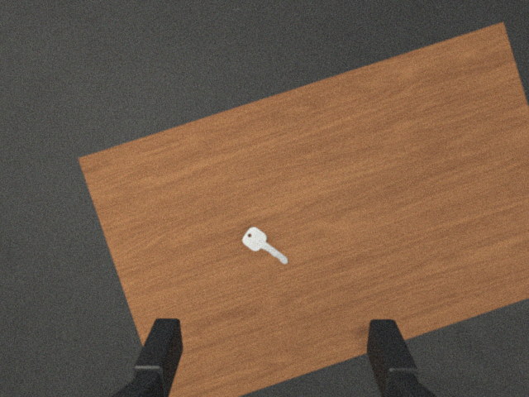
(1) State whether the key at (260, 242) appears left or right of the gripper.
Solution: For the key at (260, 242), it's left.
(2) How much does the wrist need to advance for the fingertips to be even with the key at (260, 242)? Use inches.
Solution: I'd say 8.2 inches.
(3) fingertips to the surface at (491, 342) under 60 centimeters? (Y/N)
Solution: Y
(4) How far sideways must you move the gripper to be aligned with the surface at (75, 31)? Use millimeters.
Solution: 191 millimeters left, roughly.
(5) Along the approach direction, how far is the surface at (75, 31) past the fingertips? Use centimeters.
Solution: Roughly 26.9 centimeters ahead of the tips.
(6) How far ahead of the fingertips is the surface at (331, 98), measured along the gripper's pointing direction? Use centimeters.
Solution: About 26.1 centimeters.
